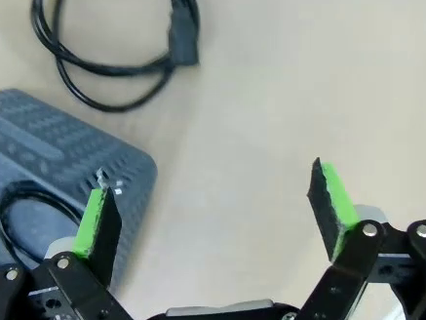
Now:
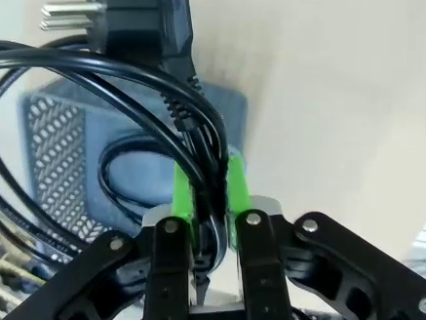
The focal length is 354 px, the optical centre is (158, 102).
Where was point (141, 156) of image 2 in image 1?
[40, 205]
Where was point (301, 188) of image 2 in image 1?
[210, 281]
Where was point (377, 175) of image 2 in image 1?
[305, 281]
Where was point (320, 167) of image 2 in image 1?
[234, 260]
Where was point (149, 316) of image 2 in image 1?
on the gripper
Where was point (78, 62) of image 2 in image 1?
moved
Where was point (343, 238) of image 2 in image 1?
on the gripper
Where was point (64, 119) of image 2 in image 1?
out of view
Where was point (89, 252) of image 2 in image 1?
on the gripper
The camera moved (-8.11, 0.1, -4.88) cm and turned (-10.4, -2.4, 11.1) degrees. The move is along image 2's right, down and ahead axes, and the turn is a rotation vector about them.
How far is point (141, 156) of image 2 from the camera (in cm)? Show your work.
In image 1: (40, 205)
Lens distortion: too large to triangulate
Depth ≈ 46.0 cm
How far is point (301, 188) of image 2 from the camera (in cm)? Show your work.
In image 1: (210, 281)
Lens distortion: too large to triangulate
Depth ≈ 40.9 cm
